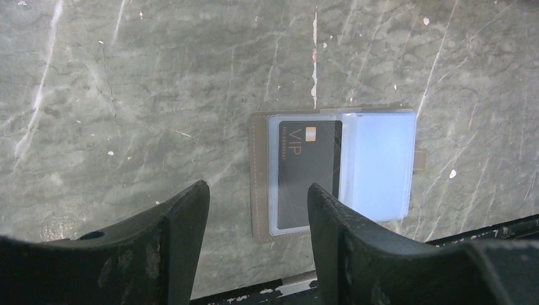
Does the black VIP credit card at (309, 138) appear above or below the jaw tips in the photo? above
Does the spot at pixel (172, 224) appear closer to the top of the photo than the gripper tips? no
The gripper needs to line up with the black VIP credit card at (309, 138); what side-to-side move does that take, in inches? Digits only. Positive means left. -1.5
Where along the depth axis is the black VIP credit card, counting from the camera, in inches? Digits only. 8.4
